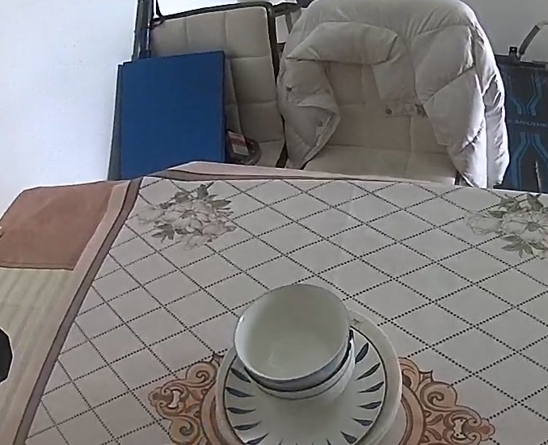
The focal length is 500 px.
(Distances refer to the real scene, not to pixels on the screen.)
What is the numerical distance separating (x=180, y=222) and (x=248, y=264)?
0.170 metres

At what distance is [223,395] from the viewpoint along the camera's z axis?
1.701 ft

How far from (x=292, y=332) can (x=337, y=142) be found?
0.929 m

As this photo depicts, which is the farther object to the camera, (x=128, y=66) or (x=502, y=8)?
(x=502, y=8)

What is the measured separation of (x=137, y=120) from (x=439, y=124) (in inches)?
31.33

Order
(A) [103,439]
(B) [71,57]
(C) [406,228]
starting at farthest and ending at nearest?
(B) [71,57]
(C) [406,228]
(A) [103,439]

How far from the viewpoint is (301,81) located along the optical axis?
1.264 m

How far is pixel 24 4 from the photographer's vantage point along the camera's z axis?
3.130 feet

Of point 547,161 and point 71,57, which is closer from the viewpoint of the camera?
point 71,57

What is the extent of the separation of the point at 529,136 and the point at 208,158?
46.20 inches

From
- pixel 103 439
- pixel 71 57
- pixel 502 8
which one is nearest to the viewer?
pixel 103 439

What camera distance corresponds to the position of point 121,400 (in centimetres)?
59.8

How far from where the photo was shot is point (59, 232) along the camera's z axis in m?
0.887

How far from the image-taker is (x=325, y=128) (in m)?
1.313

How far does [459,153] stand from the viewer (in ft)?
3.870

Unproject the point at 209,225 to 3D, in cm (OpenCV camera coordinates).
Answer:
(-10.3, 0.3, 79.5)

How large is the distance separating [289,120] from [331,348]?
99.8 centimetres

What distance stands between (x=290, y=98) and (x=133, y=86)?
440 mm

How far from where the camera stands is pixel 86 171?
125.4cm

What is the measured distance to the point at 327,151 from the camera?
136.2cm

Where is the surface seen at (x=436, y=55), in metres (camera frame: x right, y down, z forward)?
(0.362, -0.411, 1.105)

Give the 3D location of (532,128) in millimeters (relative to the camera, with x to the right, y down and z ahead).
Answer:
(951, -390, 1695)

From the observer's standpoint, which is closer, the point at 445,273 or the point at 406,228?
the point at 445,273
